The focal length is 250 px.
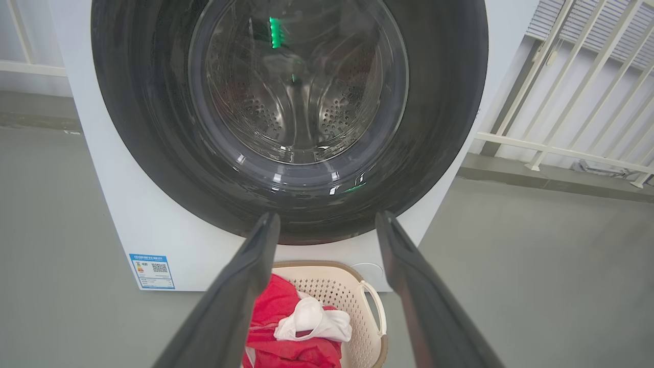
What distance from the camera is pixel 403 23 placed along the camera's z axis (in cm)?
30.7

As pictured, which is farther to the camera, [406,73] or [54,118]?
[54,118]

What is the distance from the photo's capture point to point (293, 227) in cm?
43.3

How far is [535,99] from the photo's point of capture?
1.156 meters

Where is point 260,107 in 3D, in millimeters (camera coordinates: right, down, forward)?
(-105, -137, 392)

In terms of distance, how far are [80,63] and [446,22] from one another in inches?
17.02

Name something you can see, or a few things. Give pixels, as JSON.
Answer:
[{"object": "steel drum", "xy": [296, 102]}]

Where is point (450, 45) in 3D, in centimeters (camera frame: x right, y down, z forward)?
(15.8, -19.0, 31.2)

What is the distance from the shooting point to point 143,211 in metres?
0.382

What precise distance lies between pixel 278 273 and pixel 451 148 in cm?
38.8

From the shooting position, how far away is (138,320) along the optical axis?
1.497 ft

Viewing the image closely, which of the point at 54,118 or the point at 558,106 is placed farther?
the point at 558,106

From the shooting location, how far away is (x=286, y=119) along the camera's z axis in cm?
41.1

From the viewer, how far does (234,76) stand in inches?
14.07

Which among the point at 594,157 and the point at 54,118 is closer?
the point at 54,118

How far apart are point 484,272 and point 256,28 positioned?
92.8 centimetres

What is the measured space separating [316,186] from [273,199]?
77 millimetres

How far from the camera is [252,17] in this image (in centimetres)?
31.4
